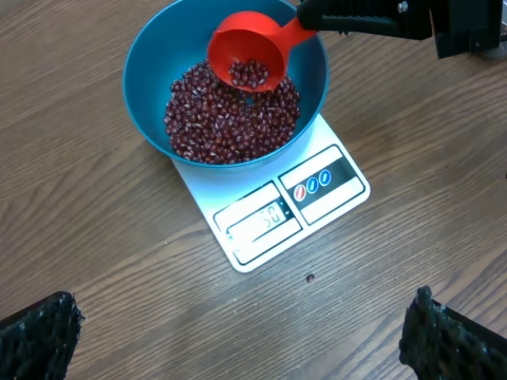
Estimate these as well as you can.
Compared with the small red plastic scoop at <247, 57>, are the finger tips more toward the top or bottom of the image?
The finger tips are nearer the bottom of the image than the small red plastic scoop at <247, 57>.

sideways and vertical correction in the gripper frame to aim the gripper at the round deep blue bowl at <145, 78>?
Aligning the claw with the round deep blue bowl at <145, 78> in the gripper's frame takes 9.0cm left and 2.8cm up.

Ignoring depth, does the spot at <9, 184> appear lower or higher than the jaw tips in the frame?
The spot at <9, 184> is higher in the frame.

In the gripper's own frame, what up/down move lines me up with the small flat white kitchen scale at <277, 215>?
The TCP, moving up or down in the gripper's frame to center on the small flat white kitchen scale at <277, 215>, needs to go 9.2cm down.

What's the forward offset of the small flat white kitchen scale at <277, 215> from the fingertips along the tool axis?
Roughly 21.1cm ahead of the tips.

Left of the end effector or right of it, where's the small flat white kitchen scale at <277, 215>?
Hmm, right.

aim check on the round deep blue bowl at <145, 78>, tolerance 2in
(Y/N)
N

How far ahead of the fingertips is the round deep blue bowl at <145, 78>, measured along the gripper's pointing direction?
The round deep blue bowl at <145, 78> is 24.6cm ahead.

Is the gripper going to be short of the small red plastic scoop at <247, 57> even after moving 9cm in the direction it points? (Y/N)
Y

